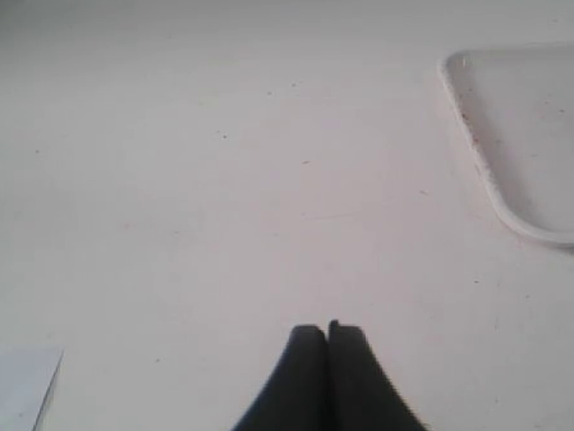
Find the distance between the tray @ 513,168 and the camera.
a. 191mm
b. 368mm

b. 368mm

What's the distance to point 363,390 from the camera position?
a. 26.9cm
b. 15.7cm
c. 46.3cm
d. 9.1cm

d. 9.1cm

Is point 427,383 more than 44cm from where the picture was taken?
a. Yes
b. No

b. No

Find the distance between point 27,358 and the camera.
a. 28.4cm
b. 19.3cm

a. 28.4cm

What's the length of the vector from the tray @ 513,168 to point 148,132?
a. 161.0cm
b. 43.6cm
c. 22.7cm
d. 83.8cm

c. 22.7cm

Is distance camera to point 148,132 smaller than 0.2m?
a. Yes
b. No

b. No

